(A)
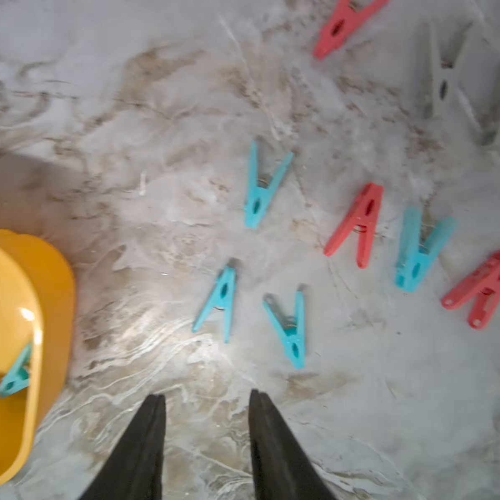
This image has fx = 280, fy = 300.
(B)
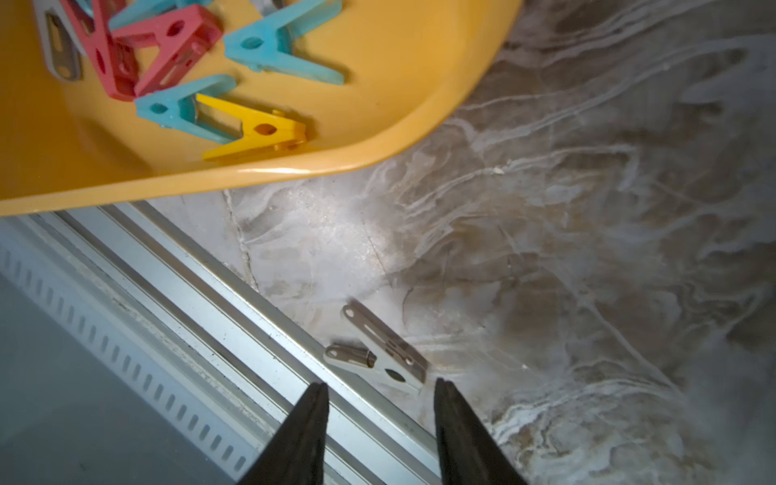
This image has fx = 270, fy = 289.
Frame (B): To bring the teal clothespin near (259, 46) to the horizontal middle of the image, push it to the right.
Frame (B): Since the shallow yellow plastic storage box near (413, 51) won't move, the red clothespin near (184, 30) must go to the right in the image to meet it.
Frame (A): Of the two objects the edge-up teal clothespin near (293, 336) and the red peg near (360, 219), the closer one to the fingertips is the edge-up teal clothespin.
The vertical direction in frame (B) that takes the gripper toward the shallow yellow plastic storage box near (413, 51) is up.
